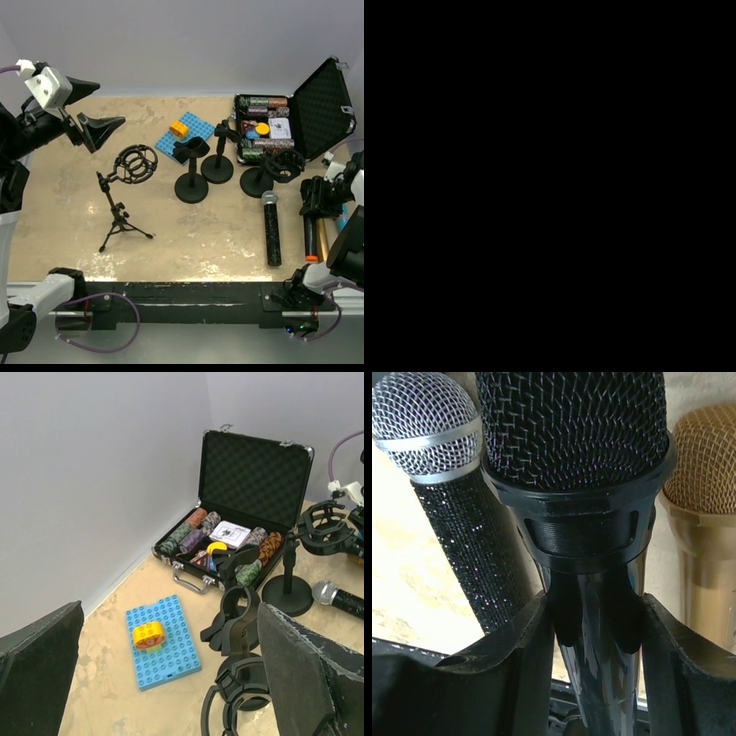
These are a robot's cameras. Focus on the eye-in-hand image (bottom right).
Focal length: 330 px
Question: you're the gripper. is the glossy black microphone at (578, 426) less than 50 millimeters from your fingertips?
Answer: no

